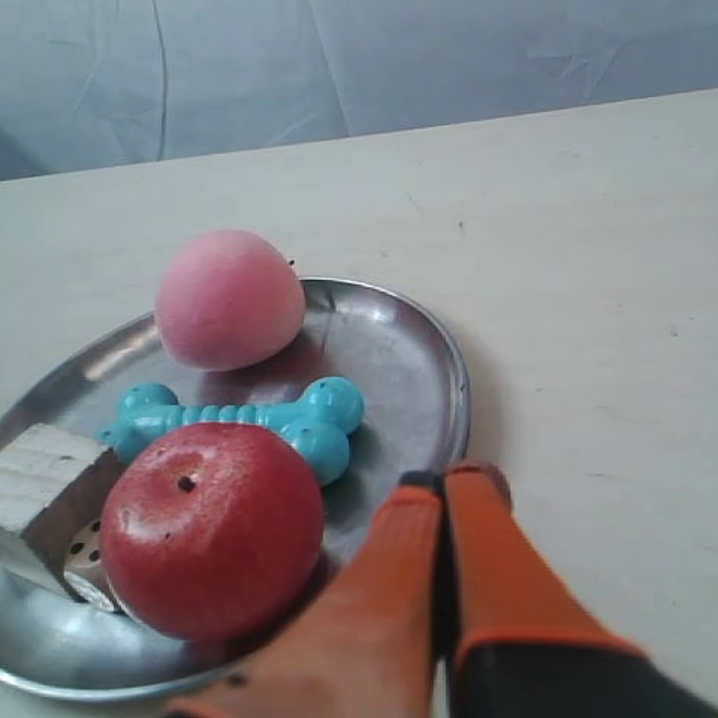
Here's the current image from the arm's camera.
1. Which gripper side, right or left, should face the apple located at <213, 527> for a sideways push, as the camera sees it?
left
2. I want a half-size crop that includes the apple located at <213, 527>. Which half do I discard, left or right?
right
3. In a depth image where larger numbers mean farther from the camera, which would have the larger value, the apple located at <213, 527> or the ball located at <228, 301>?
the ball
